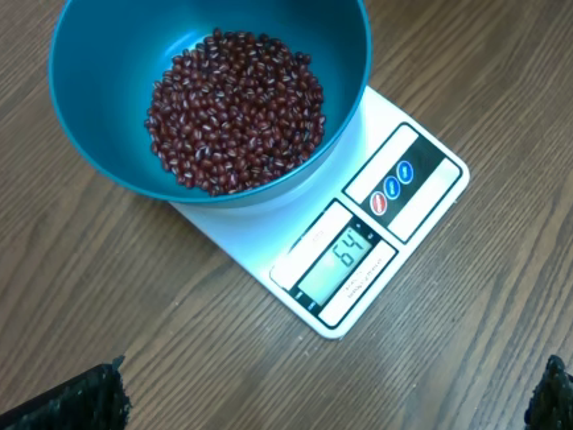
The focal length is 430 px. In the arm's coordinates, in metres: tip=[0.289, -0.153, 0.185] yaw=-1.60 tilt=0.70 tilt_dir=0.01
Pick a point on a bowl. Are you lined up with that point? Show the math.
Bowl: pixel (90, 125)
Where the gripper would land if it went straight down: (341, 361)
Gap right in the picture ≈ -0.138 m
Gap up in the picture ≈ 0.124 m
Picture right, in the arm's axes = (cos(yaw), sin(yaw)) = (cos(-1.60), sin(-1.60)) = (-0.029, -1.000)
Picture up, in the arm's axes = (-sin(yaw), cos(yaw)) = (1.000, -0.029)
Move = gap right × picture right + gap up × picture up = -0.138 × (-0.029, -1.000) + 0.124 × (1.000, -0.029) = (0.128, 0.134) m
New position = tip + move = (0.289, -0.153) + (0.128, 0.134) = (0.417, -0.019) m
Length of the move = √(0.128² + 0.134²) = 0.185 m
Lined up (within 0.02 m)? 0.185 ≥ 0.02, so no
